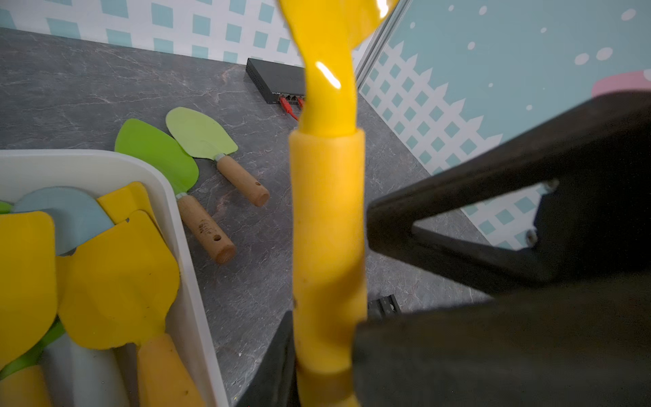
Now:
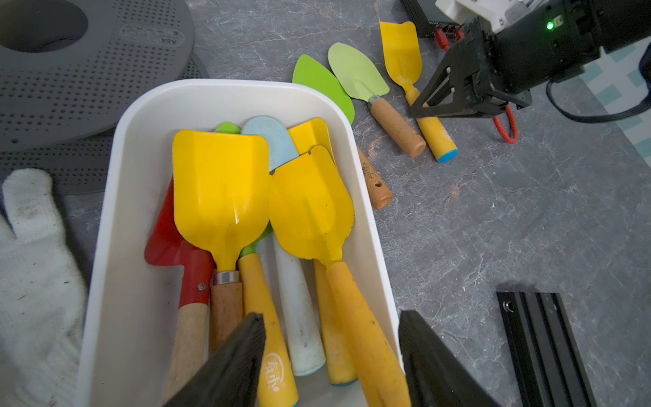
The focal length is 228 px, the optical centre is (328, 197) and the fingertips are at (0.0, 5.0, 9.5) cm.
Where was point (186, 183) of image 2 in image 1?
out of view
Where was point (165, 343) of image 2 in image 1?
out of view
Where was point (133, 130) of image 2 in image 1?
out of view
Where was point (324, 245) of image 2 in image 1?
[143, 322]
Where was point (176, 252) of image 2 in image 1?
out of view
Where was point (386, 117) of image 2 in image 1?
[230, 173]
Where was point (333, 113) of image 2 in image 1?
[151, 176]
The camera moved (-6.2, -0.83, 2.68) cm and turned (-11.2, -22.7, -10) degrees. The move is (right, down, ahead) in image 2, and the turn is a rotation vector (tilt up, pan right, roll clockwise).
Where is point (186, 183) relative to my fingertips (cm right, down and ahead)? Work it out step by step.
In image 1: out of view, so can't triangulate
Depth ≈ 16.4 cm
Right of the camera = (x − centre x) × depth / focal length = (186 − 328) × 16.4 / 228 = -10.2 cm
Down from the camera = (y − centre y) × depth / focal length = (183 − 197) × 16.4 / 228 = -1.0 cm
From the fingertips = (right, down, depth) − fingertips = (-10.2, -1.0, 16.4) − (0.0, 5.0, 9.5) = (-10.2, -6.0, 6.9) cm
Would the fingertips close on that exact spot? no
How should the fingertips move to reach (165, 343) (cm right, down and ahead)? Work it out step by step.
In image 1: out of view, so can't triangulate
Depth ≈ 16.0 cm
Right of the camera ≈ -11.5 cm
Down from the camera ≈ 9.6 cm
From the fingertips = (right, down, depth) − fingertips = (-11.5, 9.6, 16.0) − (0.0, 5.0, 9.5) = (-11.5, 4.6, 6.5) cm
Would the fingertips close on that exact spot? no
